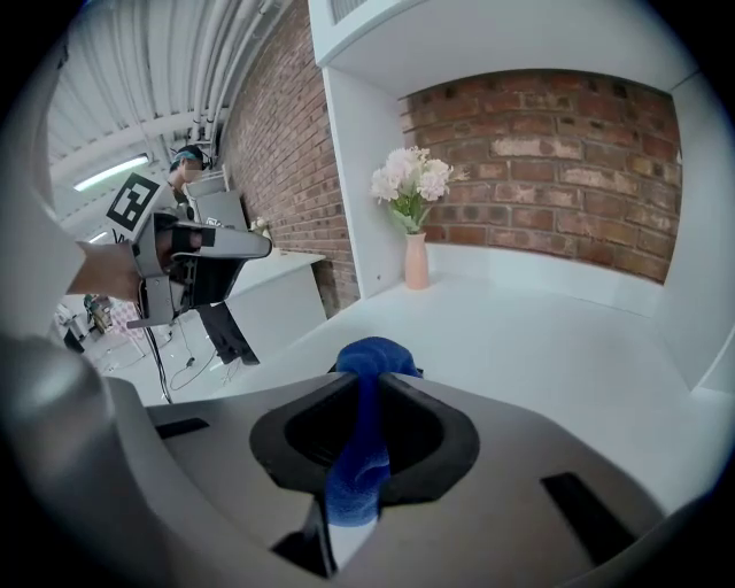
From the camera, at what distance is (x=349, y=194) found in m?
0.308

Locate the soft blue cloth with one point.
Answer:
[364, 459]

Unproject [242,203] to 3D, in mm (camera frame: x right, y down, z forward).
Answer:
(-1604, -1067, 1813)

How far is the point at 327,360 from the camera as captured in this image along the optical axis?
250 mm

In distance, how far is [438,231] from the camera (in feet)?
1.698

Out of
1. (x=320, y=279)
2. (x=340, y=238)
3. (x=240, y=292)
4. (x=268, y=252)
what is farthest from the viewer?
(x=320, y=279)

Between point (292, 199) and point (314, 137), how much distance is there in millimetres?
435

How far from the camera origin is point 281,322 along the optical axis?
0.852 metres

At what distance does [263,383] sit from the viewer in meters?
0.216

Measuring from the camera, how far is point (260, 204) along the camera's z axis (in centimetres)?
141.9

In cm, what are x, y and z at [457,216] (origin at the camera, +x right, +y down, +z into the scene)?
(25.9, -20.8, 45.7)

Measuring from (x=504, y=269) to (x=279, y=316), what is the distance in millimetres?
941

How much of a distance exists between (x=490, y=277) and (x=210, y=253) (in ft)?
1.755

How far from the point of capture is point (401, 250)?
0.466 metres

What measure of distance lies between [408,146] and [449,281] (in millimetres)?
432

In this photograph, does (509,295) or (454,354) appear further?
(509,295)

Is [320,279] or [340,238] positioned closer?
[340,238]

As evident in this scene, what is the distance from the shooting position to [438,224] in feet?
1.665
